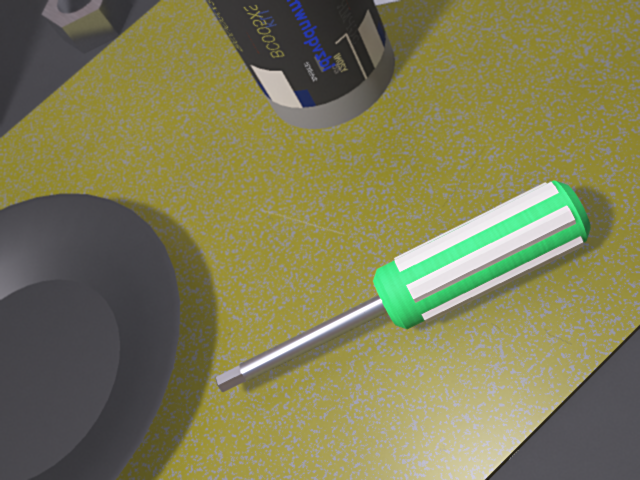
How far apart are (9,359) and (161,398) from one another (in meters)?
0.092

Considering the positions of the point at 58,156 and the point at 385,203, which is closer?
the point at 385,203

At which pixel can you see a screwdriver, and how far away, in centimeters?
(449, 270), 27.4 centimeters

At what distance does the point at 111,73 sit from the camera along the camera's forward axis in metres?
0.429

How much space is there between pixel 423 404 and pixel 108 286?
14.5 centimetres

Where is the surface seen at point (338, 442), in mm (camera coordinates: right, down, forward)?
(6, 69, 283)

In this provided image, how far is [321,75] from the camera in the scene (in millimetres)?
331

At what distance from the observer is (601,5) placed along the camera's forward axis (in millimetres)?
339

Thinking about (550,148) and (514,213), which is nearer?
(514,213)

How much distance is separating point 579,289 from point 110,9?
0.290 metres

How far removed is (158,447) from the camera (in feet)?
1.006

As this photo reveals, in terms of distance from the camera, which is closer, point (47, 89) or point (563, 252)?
point (563, 252)

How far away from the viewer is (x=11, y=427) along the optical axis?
33.0cm

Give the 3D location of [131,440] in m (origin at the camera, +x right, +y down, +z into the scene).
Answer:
(-0.066, 0.070, 0.290)

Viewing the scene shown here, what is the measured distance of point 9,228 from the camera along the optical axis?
14.63 inches

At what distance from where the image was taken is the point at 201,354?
321mm

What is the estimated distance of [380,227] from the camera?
1.056ft

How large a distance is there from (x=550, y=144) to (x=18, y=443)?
0.775ft
